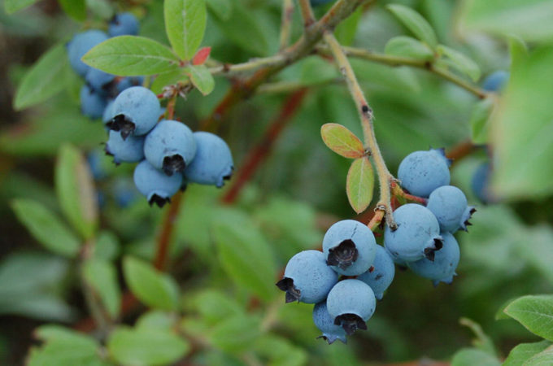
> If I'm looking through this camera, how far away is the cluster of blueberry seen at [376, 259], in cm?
About 20.5 centimetres.
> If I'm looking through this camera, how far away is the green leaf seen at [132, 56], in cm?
About 22.5 centimetres.
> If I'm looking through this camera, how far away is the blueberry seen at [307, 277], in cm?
About 20.0 centimetres.
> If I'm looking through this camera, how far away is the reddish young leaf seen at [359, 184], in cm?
About 21.5 centimetres.
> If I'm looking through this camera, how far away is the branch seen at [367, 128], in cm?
About 21.8 centimetres.
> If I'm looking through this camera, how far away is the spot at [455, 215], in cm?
About 20.8 centimetres.
